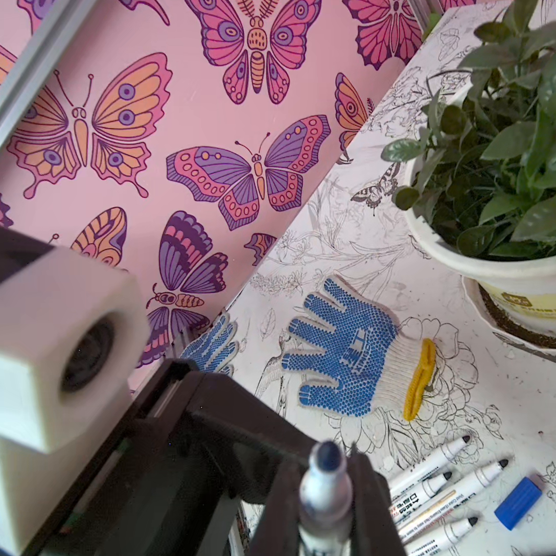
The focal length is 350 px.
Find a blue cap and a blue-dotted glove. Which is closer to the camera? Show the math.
Blue cap: at (523, 496), depth ~ 24.3 cm
Blue-dotted glove: at (367, 369), depth ~ 37.5 cm
Depths: 24.3 < 37.5
Closer to the camera: blue cap
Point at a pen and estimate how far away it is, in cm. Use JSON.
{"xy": [482, 475], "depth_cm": 26.2}
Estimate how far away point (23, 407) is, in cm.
6.4
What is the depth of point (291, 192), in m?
0.676
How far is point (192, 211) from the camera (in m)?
0.610
